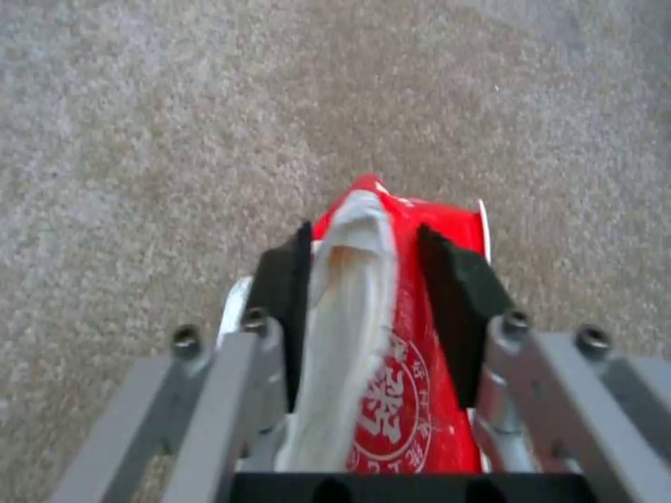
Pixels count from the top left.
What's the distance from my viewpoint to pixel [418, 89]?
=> about 21.4 cm
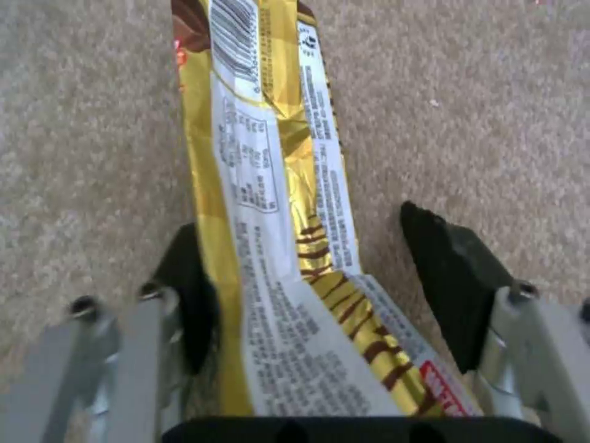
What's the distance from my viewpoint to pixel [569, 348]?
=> about 6.7 cm
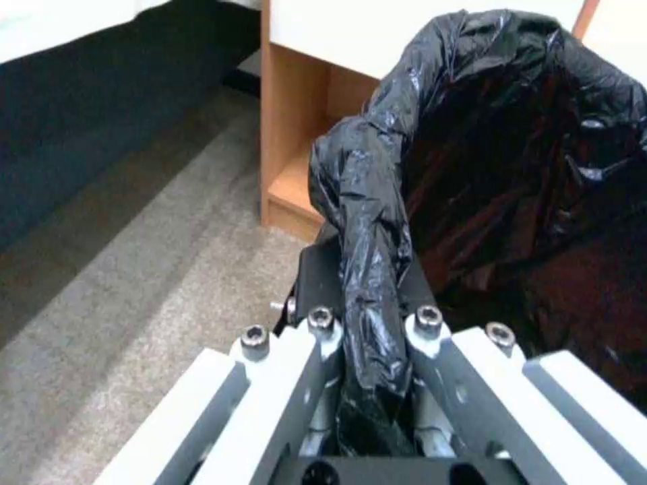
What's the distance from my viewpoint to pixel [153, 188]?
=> about 70.6 cm
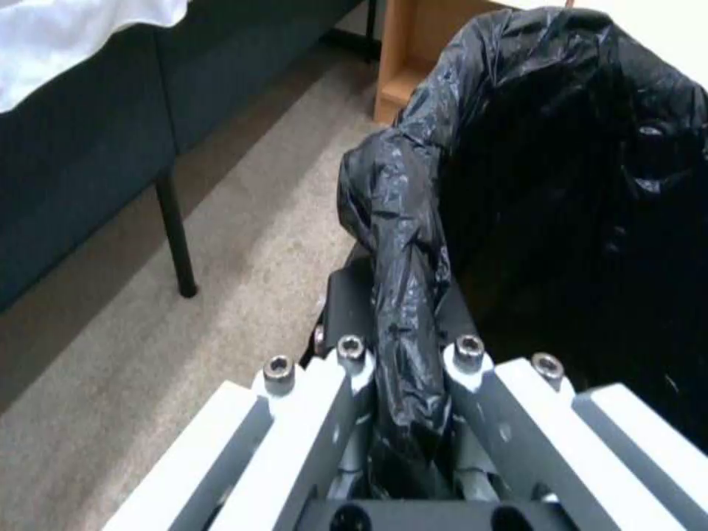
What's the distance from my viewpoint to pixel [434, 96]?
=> about 13.1 cm
